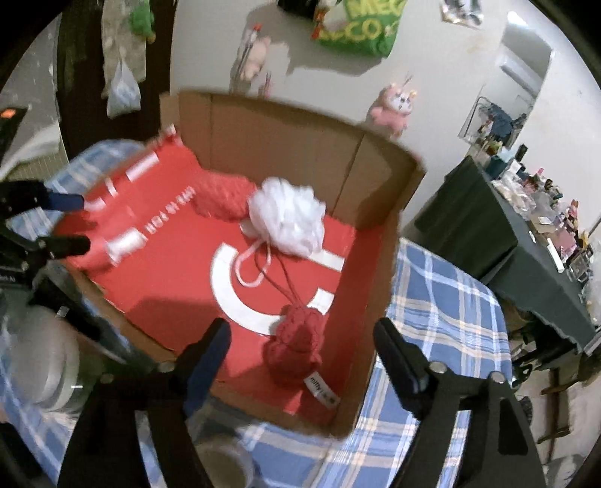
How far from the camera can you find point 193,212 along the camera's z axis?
0.28 meters

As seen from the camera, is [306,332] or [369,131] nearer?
[306,332]

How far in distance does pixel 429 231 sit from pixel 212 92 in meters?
1.15

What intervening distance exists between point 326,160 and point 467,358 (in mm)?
316

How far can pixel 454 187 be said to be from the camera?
2.961 feet

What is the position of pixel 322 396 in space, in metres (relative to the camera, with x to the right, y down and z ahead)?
(0.017, 0.108, 0.160)

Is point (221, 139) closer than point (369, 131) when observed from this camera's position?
No

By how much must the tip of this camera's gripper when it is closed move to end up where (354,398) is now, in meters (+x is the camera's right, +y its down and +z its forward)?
(0.035, 0.055, 0.002)

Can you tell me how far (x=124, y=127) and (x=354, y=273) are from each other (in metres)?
1.52

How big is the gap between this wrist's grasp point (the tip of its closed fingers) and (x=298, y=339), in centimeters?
5.9

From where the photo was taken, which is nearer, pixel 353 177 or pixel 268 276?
pixel 268 276

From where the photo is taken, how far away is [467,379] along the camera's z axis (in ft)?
0.20

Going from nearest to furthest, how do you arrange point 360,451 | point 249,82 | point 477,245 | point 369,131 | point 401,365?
point 401,365
point 360,451
point 369,131
point 477,245
point 249,82

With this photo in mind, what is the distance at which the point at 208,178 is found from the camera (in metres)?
0.24

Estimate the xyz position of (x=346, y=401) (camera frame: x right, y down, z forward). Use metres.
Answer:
(0.033, 0.101, 0.141)

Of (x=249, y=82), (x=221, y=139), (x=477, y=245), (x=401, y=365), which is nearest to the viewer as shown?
(x=401, y=365)

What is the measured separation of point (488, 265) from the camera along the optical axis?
0.52 m

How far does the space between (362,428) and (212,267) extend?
0.22 metres

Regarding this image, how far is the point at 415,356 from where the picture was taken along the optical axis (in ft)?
0.25

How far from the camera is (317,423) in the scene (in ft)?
0.48

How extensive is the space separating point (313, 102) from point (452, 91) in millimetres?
686

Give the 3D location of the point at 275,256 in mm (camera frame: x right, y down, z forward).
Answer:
(-29, -4, 261)

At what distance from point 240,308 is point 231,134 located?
235 millimetres

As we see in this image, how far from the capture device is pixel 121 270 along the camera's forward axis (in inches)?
7.94

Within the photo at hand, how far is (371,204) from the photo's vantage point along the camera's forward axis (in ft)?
0.92

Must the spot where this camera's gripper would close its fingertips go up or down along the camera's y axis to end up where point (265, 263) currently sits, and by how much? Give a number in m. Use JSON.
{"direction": "up", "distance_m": 0.033}

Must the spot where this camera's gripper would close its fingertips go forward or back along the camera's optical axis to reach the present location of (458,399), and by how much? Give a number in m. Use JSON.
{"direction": "back", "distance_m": 0.078}
